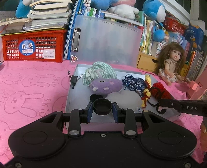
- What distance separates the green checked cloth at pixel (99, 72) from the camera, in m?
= 0.271
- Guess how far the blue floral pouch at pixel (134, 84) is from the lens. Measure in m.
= 0.281
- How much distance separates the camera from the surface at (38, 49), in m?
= 0.341
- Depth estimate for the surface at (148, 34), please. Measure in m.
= 0.478
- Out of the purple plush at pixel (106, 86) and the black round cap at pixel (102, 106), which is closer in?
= black round cap
